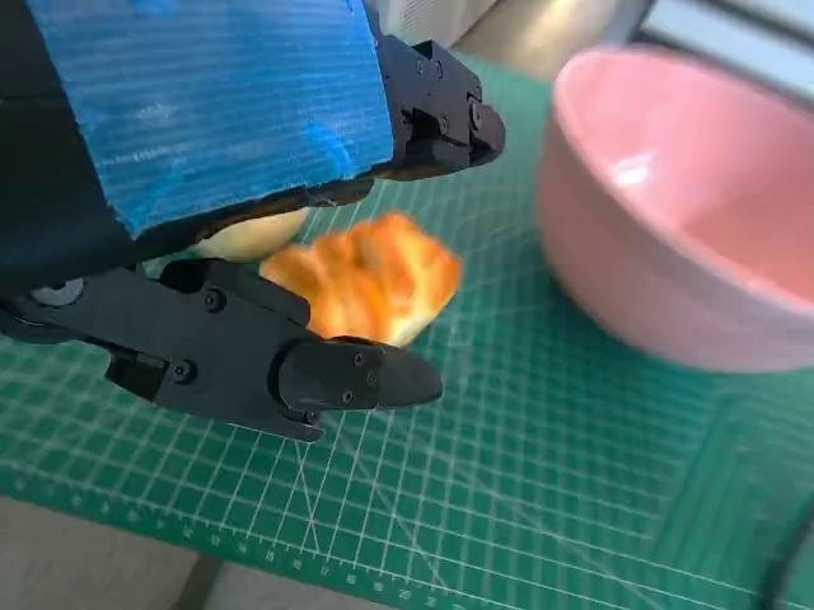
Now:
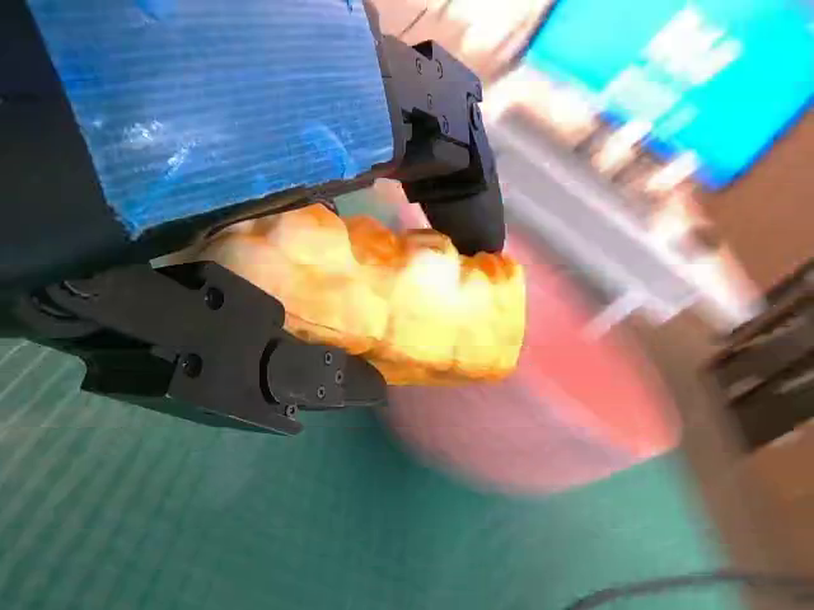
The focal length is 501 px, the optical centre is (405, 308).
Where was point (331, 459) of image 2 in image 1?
[545, 362]
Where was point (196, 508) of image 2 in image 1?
[434, 414]
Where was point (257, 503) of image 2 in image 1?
[485, 407]
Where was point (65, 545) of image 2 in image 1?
[340, 447]
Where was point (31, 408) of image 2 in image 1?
hidden
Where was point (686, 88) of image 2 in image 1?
out of view
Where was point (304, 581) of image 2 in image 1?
[542, 474]
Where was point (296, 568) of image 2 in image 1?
[532, 463]
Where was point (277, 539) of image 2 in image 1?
[510, 438]
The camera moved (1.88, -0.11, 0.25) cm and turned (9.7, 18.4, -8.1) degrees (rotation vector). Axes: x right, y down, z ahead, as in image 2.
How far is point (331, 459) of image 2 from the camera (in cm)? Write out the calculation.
In image 1: (545, 362)
Lens distortion: small
Corrected for the turn = (545, 362) rotated by (-9.7, -18.4, 8.1) degrees = (368, 455)
Shift in x = 368 − 331 = 37 px
Pixels from centre = 368 − 405 = -37 px
Depth = (focal length × move right − pixels from centre × move ahead) / shift = (501 × 1.88 − (-37) × 0.25) / 37 = (941.88 − (-9.25)) / 37 = 951.13 / 37 = 25.7 cm
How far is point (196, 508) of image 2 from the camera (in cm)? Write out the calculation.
In image 1: (434, 414)
Lens distortion: small
Corrected for the turn = (434, 414) rotated by (-9.7, -18.4, 8.1) degrees = (244, 505)
Shift in x = 244 − 196 = 48 px
Pixels from centre = 244 − 405 = -161 px
Depth = (focal length × move right − pixels from centre × move ahead) / shift = (501 × 1.88 − (-161) × 0.25) / 48 = (941.88 − (-40.25)) / 48 = 982.13 / 48 = 20.5 cm
